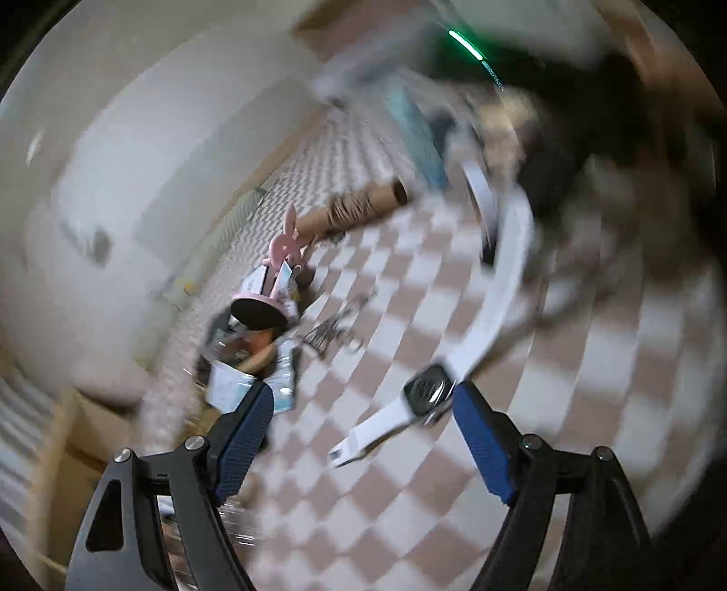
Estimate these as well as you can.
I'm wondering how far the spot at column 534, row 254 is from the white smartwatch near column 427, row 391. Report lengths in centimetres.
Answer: Approx. 14.0cm
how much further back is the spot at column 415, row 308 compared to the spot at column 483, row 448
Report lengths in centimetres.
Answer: Approx. 17.3cm
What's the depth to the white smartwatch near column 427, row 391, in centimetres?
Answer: Approx. 19.1cm
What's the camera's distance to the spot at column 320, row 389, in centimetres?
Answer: Approx. 28.6cm
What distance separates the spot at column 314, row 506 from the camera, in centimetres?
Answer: Approx. 20.4cm
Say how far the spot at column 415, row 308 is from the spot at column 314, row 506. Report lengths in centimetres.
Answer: Approx. 20.5cm
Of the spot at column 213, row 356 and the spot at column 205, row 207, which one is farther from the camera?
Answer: The spot at column 205, row 207
